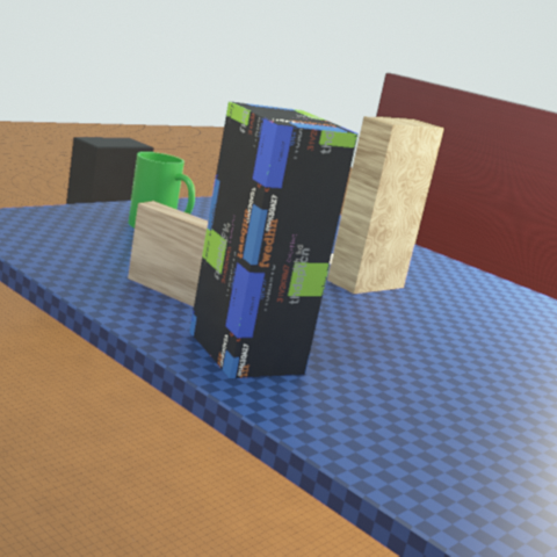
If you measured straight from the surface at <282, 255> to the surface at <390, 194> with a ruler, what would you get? around 360 mm
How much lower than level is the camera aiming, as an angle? around 18 deg
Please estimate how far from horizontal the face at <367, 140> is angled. around 90 deg
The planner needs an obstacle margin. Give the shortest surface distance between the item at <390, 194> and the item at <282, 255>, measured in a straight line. around 228 mm
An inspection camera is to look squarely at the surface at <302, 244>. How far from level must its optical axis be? around 0 deg
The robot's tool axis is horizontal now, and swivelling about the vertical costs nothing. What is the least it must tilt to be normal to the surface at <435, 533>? around 89 deg
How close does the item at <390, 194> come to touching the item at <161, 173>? around 217 mm
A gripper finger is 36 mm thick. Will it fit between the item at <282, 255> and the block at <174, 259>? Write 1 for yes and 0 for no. 1
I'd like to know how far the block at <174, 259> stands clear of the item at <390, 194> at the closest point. around 225 mm
